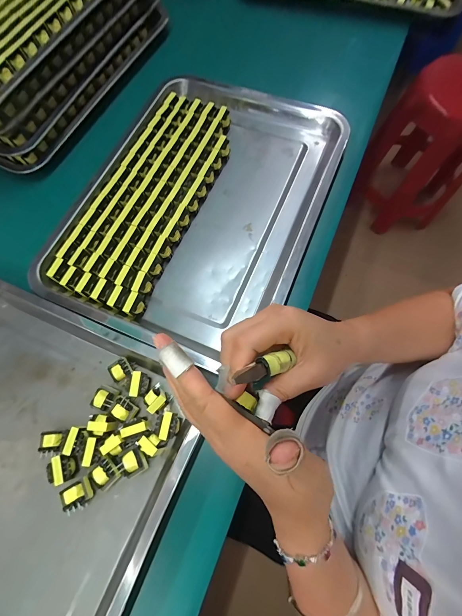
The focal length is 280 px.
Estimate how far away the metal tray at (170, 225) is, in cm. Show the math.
Opposite edges: (249, 89), (135, 340)
Real span ≈ 35.0 cm
Span in the image = √((249 − 135)² + (340 − 89)²) = 276 px
Depth = focal length × real span / span in the image = 280 × 35.0 / 276 = 35.5 cm
